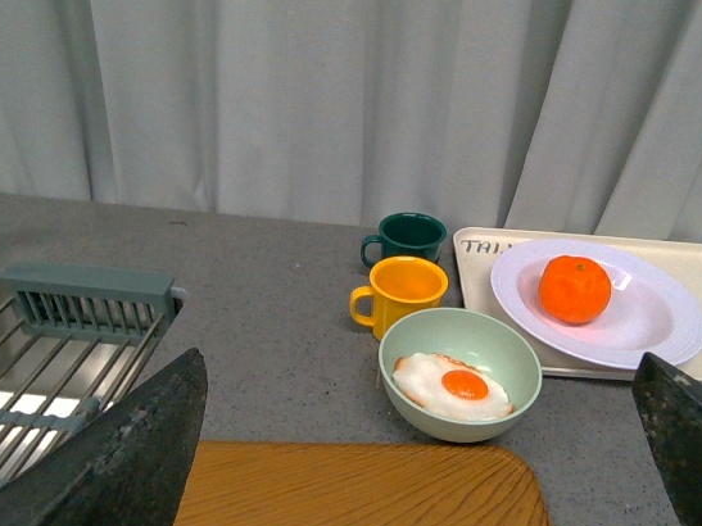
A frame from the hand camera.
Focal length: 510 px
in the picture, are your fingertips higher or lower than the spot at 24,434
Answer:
higher
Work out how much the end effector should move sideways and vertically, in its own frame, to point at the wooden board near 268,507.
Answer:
left 78 mm, down 246 mm
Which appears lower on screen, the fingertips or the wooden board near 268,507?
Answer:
the wooden board near 268,507
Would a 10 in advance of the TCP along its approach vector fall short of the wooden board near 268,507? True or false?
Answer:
false
